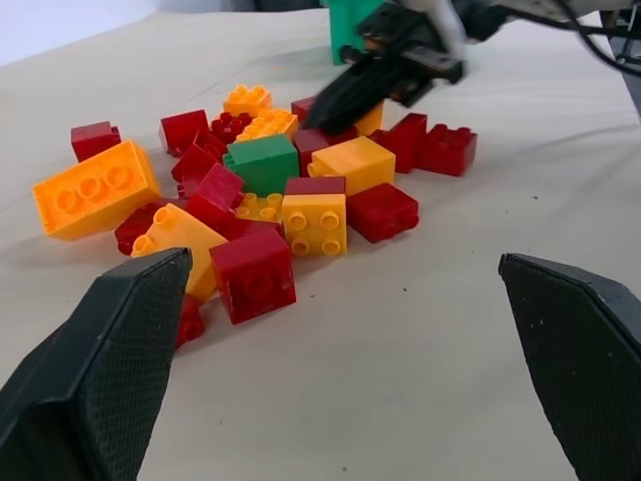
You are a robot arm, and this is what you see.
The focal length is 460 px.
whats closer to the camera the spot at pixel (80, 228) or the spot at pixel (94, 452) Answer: the spot at pixel (94, 452)
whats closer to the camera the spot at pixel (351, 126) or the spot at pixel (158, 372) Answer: the spot at pixel (158, 372)
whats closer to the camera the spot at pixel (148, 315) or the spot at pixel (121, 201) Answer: the spot at pixel (148, 315)
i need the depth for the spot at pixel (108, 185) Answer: 24.9 centimeters
